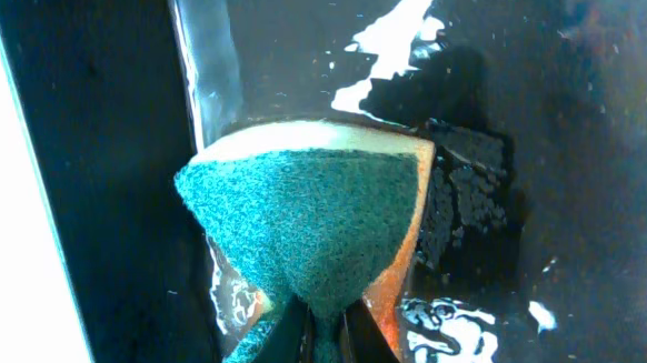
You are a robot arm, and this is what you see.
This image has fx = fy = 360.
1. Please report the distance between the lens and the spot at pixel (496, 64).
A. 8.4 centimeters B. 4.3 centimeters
A
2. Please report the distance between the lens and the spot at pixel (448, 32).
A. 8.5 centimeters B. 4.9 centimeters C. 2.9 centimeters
A
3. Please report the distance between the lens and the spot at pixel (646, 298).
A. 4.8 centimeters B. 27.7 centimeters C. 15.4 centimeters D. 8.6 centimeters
D
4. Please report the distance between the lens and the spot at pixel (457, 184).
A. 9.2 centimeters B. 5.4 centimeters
A
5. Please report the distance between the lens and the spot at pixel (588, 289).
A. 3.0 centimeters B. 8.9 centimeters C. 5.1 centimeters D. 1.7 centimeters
B
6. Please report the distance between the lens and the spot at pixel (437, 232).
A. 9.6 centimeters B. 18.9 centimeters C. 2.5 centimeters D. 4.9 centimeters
A
